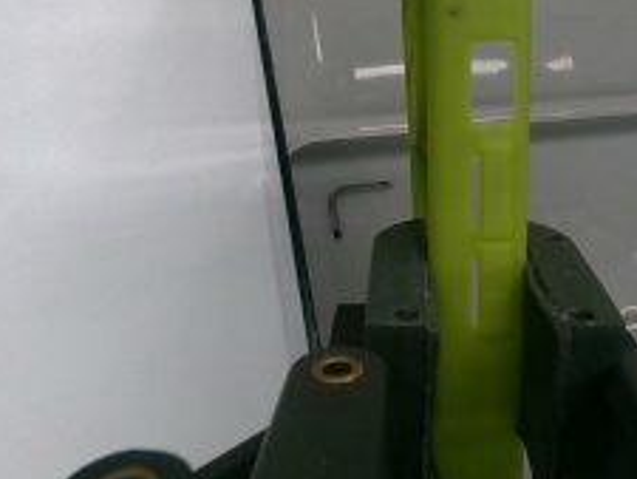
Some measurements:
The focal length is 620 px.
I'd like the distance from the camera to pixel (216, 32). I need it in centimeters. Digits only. 23.2
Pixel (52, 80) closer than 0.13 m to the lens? no
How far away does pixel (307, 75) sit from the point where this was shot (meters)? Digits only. 0.224
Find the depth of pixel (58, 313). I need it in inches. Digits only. 7.4
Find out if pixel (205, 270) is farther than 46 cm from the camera no
